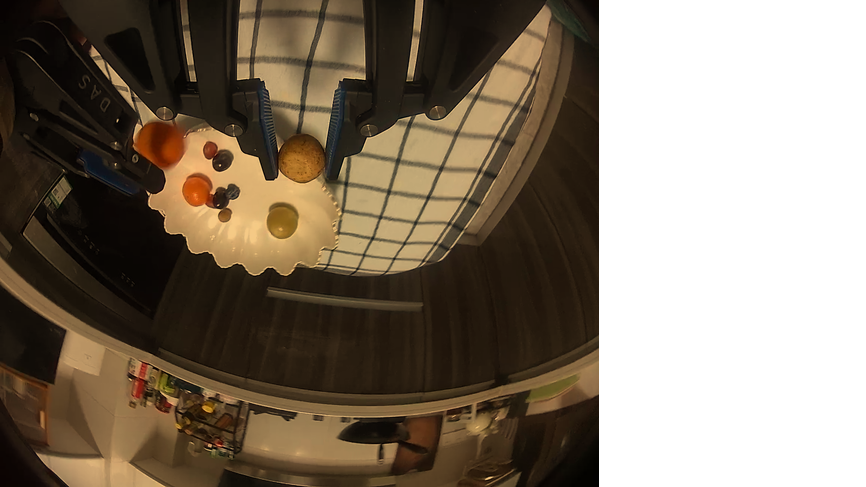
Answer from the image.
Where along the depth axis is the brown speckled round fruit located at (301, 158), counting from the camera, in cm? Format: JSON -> {"result_cm": 10.7}
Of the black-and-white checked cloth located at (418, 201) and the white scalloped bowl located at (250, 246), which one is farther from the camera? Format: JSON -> {"result": "white scalloped bowl"}
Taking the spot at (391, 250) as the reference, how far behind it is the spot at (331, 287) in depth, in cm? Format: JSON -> {"result_cm": 41.2}
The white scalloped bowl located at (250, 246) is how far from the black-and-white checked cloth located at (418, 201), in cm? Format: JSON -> {"result_cm": 29.0}
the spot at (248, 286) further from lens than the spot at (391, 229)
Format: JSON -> {"result": true}
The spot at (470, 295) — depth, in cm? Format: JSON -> {"result_cm": 73.8}
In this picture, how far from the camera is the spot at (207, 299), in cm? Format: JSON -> {"result_cm": 78.8}
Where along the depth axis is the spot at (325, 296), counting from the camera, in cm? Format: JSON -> {"result_cm": 78.4}
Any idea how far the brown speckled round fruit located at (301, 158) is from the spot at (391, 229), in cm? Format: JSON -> {"result_cm": 29.2}
